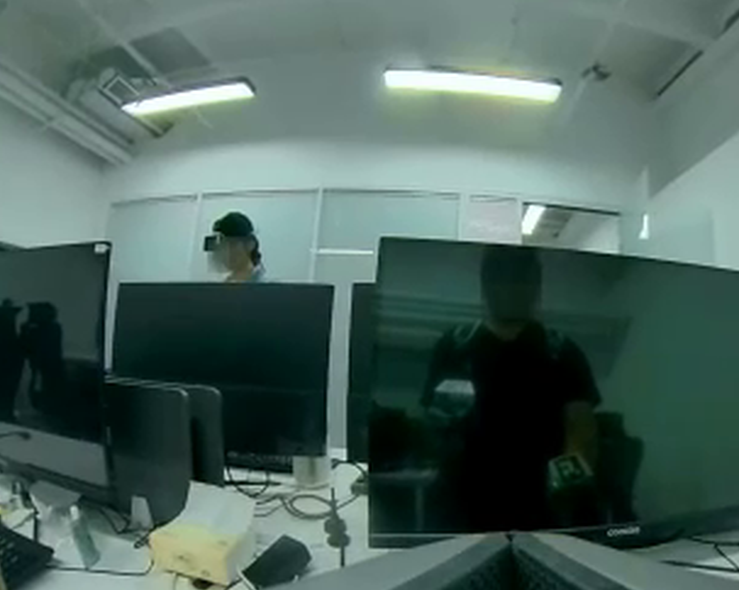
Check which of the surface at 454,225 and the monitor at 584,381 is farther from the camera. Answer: That would be the surface at 454,225.
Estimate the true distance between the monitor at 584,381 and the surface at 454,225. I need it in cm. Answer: It's about 309 cm.
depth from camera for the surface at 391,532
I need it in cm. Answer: 38 cm or so.
